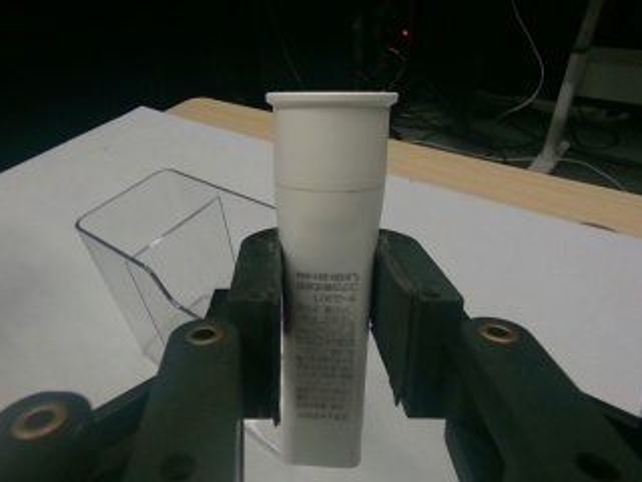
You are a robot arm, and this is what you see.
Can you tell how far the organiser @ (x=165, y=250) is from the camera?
8.0 inches
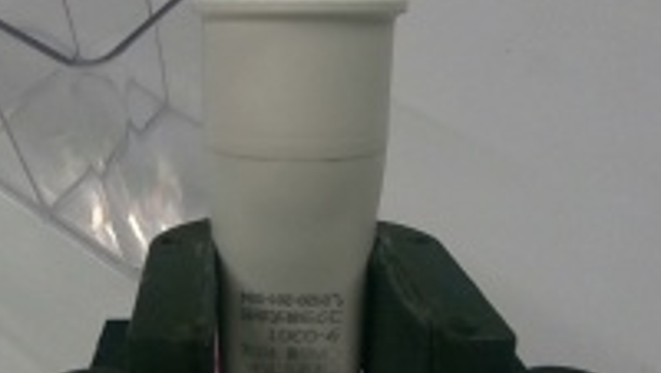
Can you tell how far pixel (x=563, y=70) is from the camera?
10.5 inches
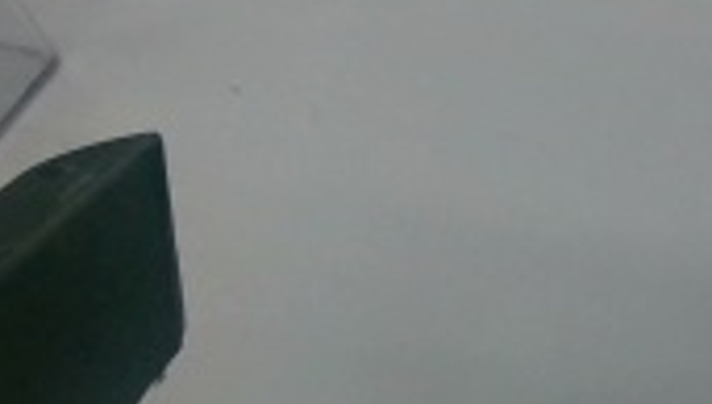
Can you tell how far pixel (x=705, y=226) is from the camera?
7.0 inches
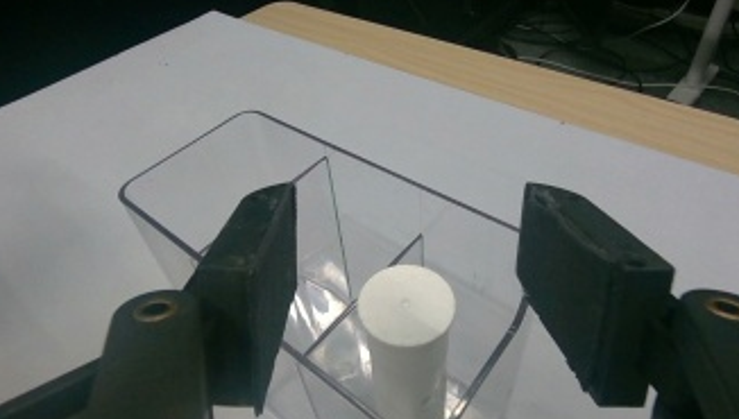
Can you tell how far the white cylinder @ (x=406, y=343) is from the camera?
4.9 inches
